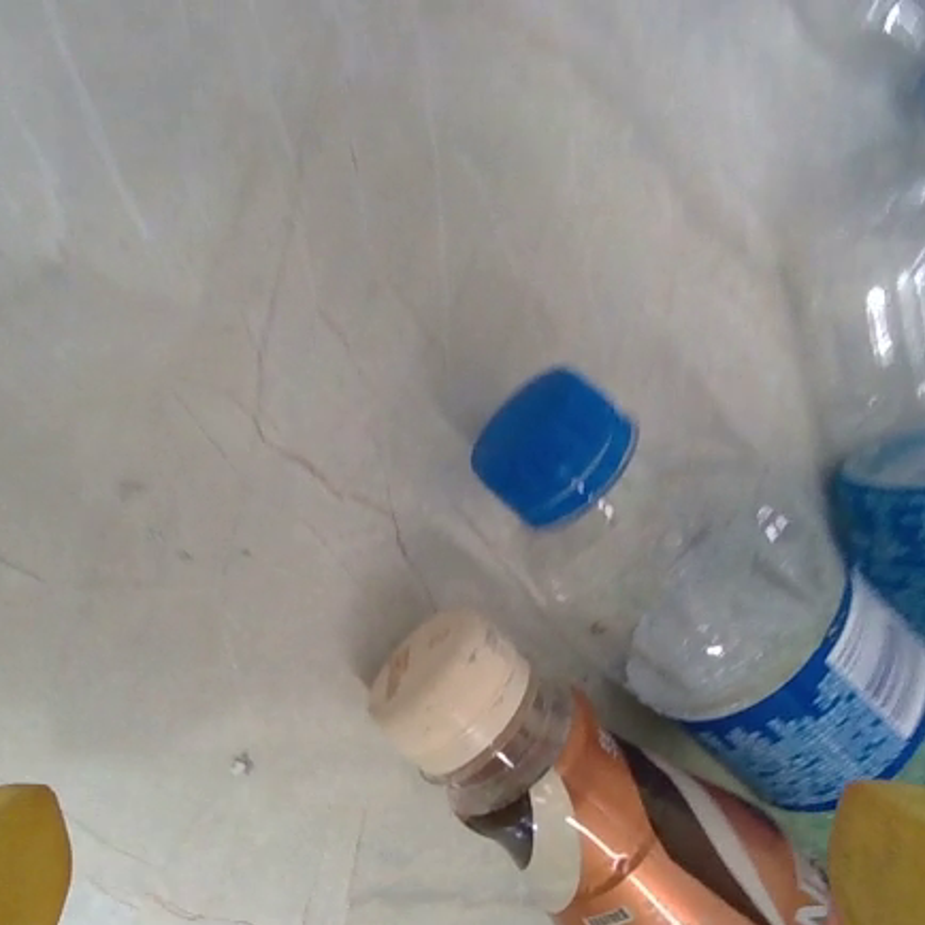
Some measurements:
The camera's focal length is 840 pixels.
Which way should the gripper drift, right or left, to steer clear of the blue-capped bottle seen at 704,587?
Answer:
left
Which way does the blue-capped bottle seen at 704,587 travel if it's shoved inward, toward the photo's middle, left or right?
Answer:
left
